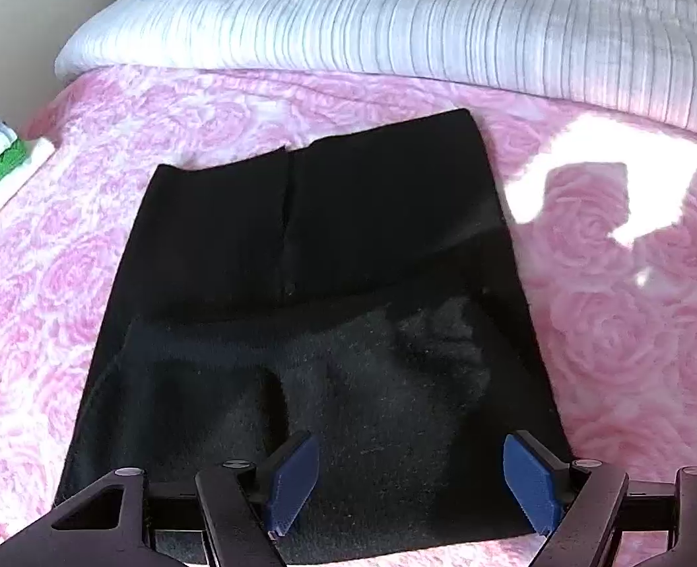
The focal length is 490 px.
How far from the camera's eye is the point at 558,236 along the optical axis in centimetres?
43.9

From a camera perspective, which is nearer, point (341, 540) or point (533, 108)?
point (341, 540)

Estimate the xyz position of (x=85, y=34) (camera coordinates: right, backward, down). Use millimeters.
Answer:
(-601, -888, -560)

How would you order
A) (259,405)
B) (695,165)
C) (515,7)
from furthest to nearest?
(515,7) > (695,165) > (259,405)

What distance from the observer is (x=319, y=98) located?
0.652 m

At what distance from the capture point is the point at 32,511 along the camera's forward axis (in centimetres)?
34.7

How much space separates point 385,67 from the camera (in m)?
0.637

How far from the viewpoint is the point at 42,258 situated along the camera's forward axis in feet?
1.877

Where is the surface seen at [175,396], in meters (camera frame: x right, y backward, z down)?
(-0.144, -0.381, 0.090)

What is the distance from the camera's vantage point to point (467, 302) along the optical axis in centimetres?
38.6

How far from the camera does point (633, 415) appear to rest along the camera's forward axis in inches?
12.52

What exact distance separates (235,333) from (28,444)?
0.825ft

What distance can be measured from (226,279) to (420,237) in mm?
186

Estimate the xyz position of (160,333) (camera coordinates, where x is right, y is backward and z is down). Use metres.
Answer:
(-0.169, -0.419, 0.042)

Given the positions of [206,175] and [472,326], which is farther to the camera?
[206,175]

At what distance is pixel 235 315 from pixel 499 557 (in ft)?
0.954

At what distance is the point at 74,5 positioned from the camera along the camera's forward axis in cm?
149.0

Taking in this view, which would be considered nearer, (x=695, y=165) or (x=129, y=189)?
(x=695, y=165)

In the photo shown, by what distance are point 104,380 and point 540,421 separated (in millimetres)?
364

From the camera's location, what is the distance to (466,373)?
0.350 metres

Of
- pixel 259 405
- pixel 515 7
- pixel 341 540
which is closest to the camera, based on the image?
pixel 341 540

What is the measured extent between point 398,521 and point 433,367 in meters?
0.117

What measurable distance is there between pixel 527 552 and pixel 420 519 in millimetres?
76
